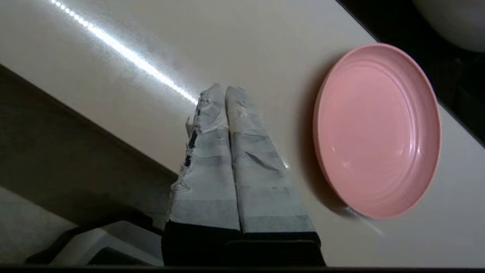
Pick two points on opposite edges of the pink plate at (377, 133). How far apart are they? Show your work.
Physical size ≈ 20.2 cm
Opposite edges: (377, 43), (377, 218)
Apparent size = 218 − 43 = 175 px
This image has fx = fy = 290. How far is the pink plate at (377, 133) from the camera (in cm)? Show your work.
Distance from the camera = focal length × physical size ÷ apparent size = 290 × 20.2 ÷ 175 = 33.5 cm
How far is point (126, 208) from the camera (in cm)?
112.1
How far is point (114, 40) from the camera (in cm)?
25.6
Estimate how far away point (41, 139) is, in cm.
102.9
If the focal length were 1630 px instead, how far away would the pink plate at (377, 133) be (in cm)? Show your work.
Distance from the camera = focal length × physical size ÷ apparent size = 1630 × 20.2 ÷ 175 = 188.1 cm
